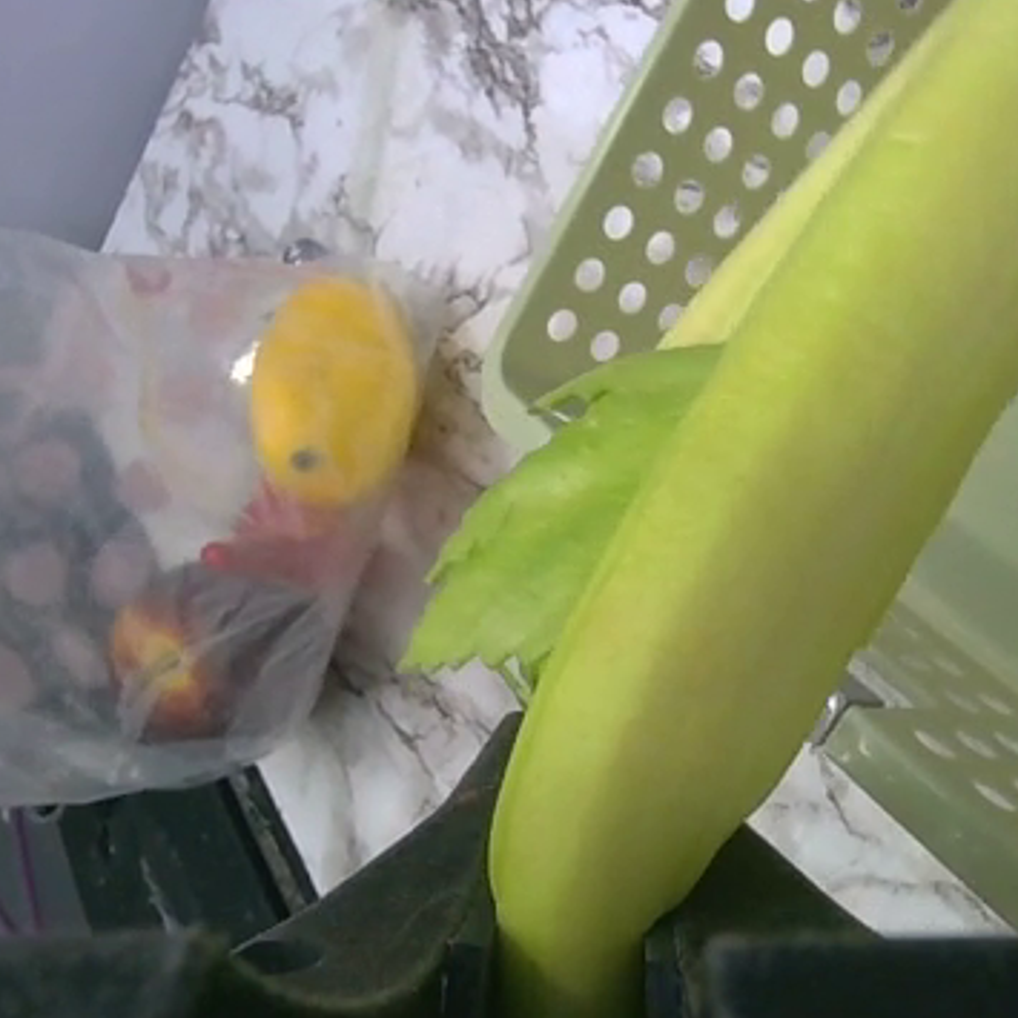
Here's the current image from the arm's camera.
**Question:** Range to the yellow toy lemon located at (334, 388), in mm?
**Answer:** roughly 372 mm

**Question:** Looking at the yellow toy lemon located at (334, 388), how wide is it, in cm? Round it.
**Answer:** roughly 6 cm

